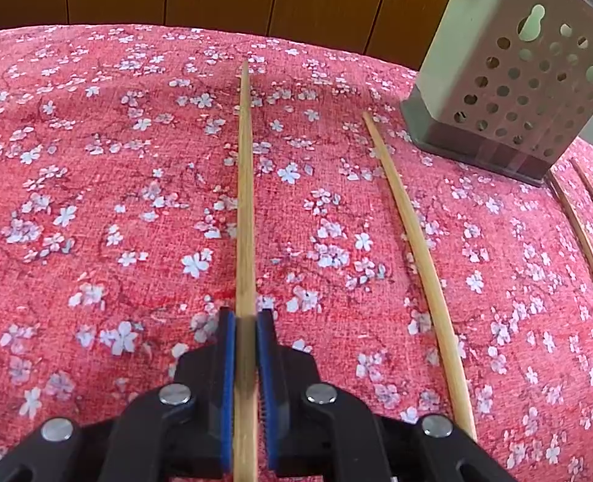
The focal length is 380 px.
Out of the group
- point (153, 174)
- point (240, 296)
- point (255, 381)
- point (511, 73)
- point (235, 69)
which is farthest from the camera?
point (235, 69)

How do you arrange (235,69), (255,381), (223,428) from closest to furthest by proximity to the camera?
(223,428) → (255,381) → (235,69)

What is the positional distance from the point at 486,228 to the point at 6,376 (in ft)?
0.779

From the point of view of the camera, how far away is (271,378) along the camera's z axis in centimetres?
8.0

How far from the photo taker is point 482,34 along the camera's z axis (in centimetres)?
16.8

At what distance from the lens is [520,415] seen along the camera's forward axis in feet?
0.434

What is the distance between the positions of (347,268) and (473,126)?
0.144 m

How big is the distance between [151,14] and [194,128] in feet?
4.158

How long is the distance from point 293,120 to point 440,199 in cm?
9.7

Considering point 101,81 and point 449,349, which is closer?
point 449,349

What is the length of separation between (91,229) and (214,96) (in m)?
0.116

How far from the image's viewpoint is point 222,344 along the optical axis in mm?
95

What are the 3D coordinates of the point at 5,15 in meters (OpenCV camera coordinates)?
(-1.093, -0.893, 0.938)

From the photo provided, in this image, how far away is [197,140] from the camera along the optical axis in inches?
7.19

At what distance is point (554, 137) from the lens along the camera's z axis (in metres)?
0.223

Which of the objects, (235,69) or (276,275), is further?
(235,69)

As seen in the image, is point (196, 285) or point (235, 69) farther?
point (235, 69)

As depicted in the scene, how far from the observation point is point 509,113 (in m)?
0.210

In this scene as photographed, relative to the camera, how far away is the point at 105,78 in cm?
19.8

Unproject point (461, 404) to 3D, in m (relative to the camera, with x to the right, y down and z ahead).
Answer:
(0.065, 0.062, 0.125)

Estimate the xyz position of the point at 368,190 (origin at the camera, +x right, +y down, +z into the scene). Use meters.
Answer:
(0.037, -0.026, 0.191)

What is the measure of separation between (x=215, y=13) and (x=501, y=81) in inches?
49.24

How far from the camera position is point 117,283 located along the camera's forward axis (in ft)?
0.409
